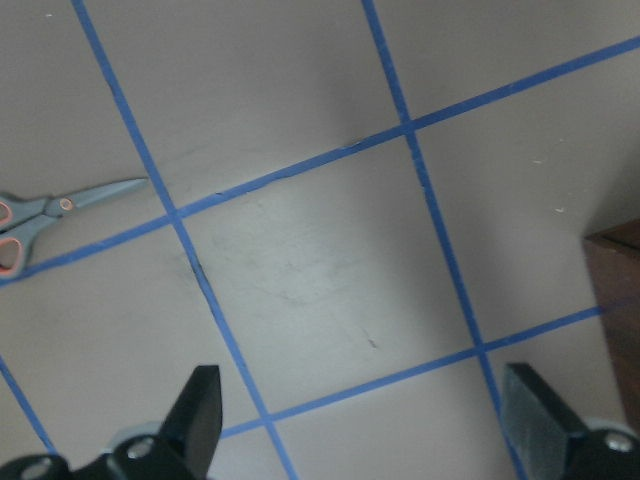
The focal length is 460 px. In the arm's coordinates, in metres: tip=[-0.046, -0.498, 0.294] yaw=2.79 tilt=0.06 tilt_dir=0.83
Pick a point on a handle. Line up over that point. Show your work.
Handle: pixel (18, 240)
Spot straight below the gripper: (342, 249)
Gap right in the image: about -0.315 m
Gap up in the image: about 0.013 m
Image right, in the arm's axes = (cos(yaw), sin(yaw)) = (cos(2.79), sin(2.79)) = (-0.939, 0.344)
Image up, in the arm's axes = (-sin(yaw), cos(yaw)) = (-0.344, -0.939)
Move = gap right * image right + gap up * image up = -0.315 * (-0.939, 0.344) + 0.013 * (-0.344, -0.939) = (0.291, -0.121) m
Target = tip + move = (-0.046, -0.498) + (0.291, -0.121) = (0.245, -0.619) m
Distance to move = sqrt(0.291^2 + (-0.121)^2) = 0.315 m
Lined up to begin with (within 0.02 m)? 0.315 >= 0.02, so no
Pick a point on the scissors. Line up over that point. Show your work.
Scissors: pixel (23, 217)
Spot straight below the gripper: (342, 249)
Gap right in the image: about -0.309 m
Gap up in the image: about 0.036 m
Image right, in the arm's axes = (cos(yaw), sin(yaw)) = (cos(2.79), sin(2.79)) = (-0.939, 0.344)
Image up, in the arm's axes = (-sin(yaw), cos(yaw)) = (-0.344, -0.939)
Move = gap right * image right + gap up * image up = -0.309 * (-0.939, 0.344) + 0.036 * (-0.344, -0.939) = (0.278, -0.140) m
Target = tip + move = (-0.046, -0.498) + (0.278, -0.140) = (0.232, -0.638) m
Distance to move = sqrt(0.278^2 + (-0.140)^2) = 0.311 m
Lined up to begin with (within 0.02 m)? 0.311 >= 0.02, so no
